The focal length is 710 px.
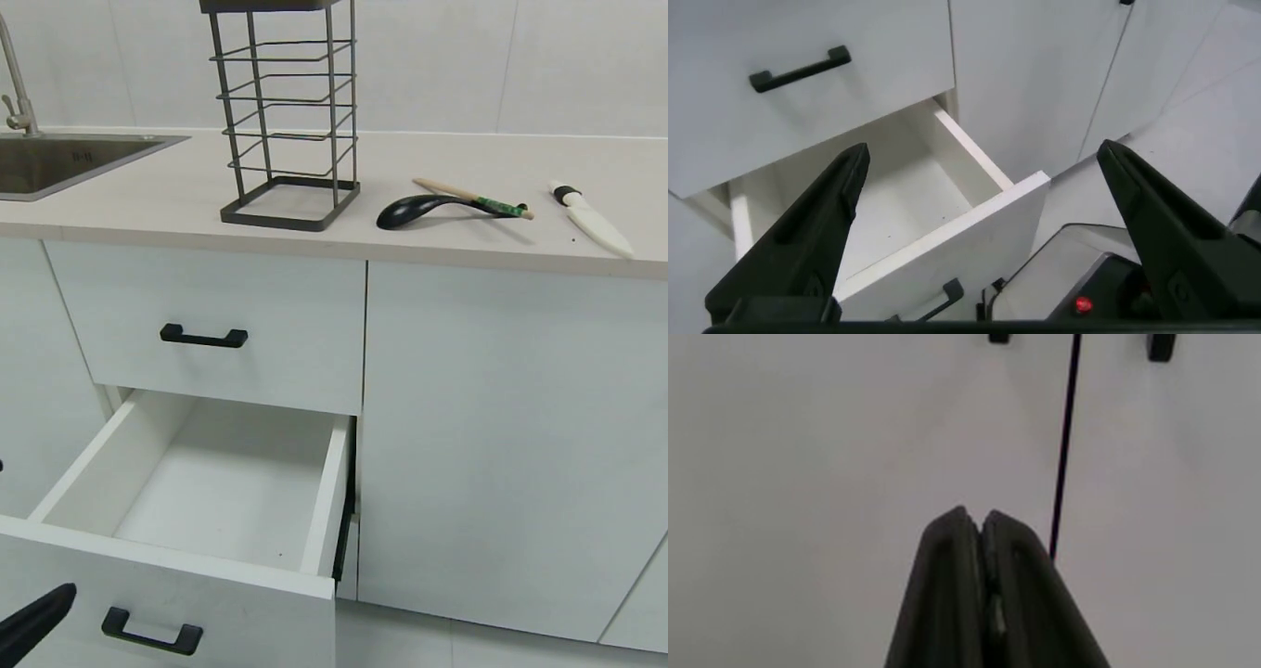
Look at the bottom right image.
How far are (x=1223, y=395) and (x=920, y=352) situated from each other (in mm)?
172

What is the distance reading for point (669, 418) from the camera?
17.98 inches

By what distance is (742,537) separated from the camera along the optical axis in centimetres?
50.8

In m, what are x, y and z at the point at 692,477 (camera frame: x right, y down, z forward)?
(-0.192, -0.016, 0.483)

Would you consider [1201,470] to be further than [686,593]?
No

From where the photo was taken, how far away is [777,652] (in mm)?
578

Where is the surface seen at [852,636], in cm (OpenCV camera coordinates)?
(-9.2, 11.1, 55.4)

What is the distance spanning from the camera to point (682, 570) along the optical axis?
1.762 ft

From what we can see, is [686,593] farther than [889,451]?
Yes

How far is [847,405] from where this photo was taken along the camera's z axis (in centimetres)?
43.5

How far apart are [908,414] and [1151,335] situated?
0.488 feet

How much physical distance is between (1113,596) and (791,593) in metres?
0.243

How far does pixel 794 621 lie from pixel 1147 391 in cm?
32.4

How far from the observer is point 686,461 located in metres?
0.474

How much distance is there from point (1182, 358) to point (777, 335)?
9.10 inches

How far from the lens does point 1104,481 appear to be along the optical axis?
0.446m

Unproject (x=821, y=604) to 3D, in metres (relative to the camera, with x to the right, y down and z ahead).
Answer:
(-0.113, 0.082, 0.537)

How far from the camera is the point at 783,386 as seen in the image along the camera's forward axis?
0.432 meters

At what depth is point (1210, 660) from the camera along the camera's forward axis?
0.523m

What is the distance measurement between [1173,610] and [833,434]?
267 millimetres
